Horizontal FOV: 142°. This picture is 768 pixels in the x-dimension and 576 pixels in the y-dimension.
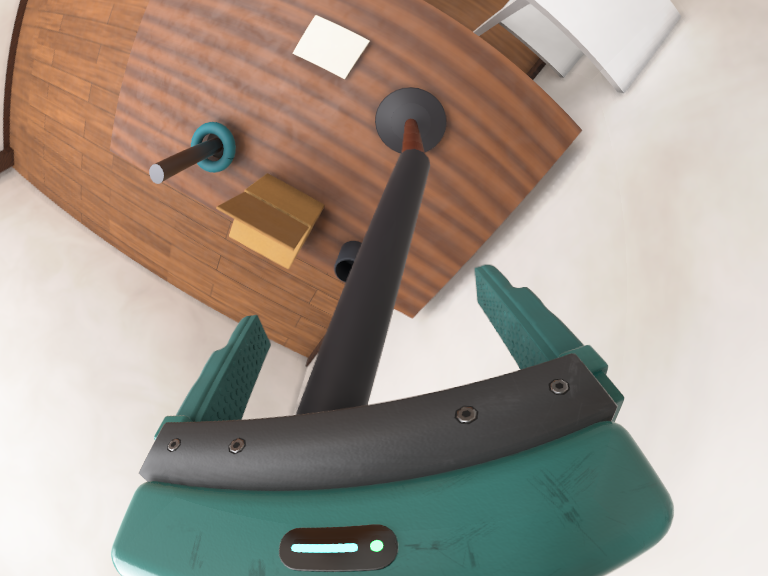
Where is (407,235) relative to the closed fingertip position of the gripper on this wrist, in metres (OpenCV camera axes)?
(0.022, -0.041, 0.025)

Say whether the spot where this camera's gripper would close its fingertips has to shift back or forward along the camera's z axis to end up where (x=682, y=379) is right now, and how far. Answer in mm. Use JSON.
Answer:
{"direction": "forward", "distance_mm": 62}

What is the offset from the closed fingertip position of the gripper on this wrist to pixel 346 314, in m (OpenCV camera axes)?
(-0.008, 0.002, -0.015)

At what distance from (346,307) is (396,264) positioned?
0.038m

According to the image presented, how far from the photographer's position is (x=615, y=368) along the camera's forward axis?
307 mm

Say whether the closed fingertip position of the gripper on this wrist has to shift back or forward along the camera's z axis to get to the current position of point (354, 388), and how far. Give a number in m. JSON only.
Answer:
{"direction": "back", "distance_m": 0.034}

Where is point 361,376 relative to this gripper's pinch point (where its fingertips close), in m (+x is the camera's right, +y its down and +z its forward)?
(0.000, 0.026, -0.030)

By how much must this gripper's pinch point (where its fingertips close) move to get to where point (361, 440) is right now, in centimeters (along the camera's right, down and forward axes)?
(0.4, 2.0, -9.7)

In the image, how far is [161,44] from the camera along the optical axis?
0.411m

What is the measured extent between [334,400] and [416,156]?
0.627 ft

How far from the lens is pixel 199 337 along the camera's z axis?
176.8cm

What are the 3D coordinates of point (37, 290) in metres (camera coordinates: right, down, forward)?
(-2.267, 0.016, 1.097)

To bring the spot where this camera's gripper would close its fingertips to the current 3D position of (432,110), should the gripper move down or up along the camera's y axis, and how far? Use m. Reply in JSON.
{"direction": "up", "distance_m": 0.337}

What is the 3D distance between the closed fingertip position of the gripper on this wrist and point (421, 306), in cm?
66.1

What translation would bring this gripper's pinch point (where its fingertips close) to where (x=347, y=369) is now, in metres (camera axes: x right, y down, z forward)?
(-0.006, 0.022, -0.031)

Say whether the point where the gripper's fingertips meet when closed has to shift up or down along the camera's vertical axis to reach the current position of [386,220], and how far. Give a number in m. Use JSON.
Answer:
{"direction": "up", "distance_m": 0.049}

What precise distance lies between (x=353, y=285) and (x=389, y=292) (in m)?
0.018

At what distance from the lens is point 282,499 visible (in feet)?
0.146

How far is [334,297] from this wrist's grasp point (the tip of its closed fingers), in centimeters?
169.4

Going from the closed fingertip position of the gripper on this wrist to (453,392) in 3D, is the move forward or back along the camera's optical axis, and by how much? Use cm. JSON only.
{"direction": "back", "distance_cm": 9.0}
